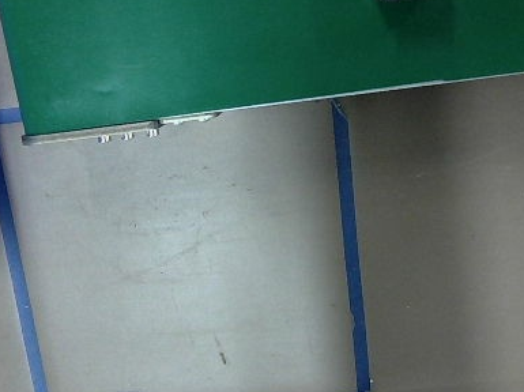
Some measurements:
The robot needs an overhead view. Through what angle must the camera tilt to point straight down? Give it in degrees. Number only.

14

